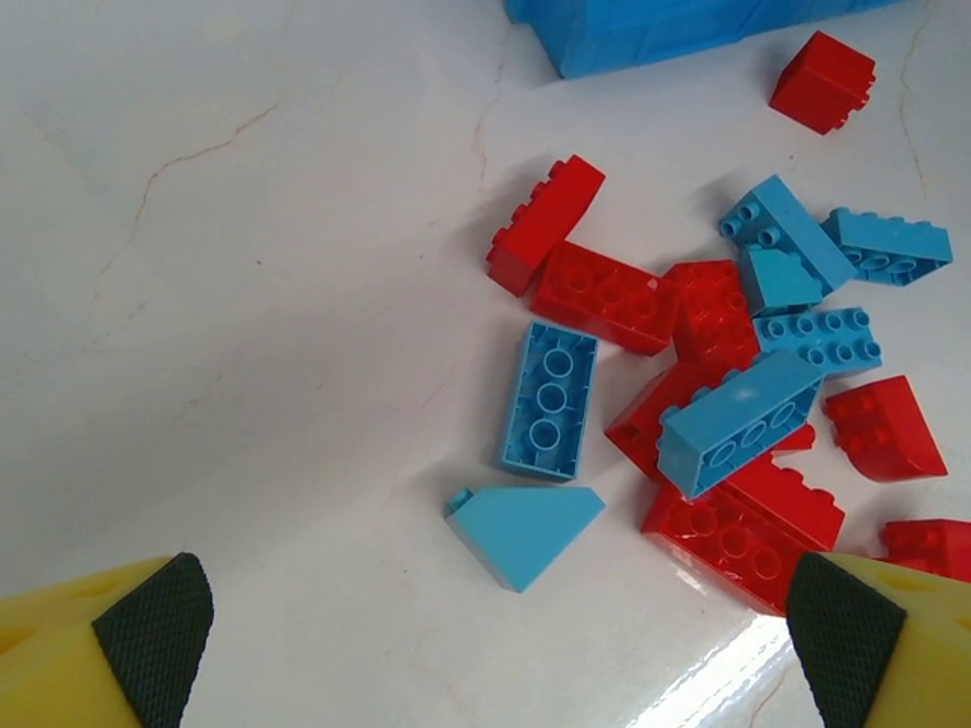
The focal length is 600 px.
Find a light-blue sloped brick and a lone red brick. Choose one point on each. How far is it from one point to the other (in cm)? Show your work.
Light-blue sloped brick: pixel (524, 528), depth ≈ 22.5 cm
Lone red brick: pixel (820, 79), depth ≈ 32.3 cm
Offset across the image ≈ 27.5 cm
Depth offset = 32.3 − 22.5 = 9.8 cm
Straight-line distance = √(offset across the image² + depth offset²) = √(27.5² + 9.8²) = 29.2 cm
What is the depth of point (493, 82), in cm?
32.4
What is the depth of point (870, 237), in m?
0.295
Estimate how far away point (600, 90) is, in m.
0.335
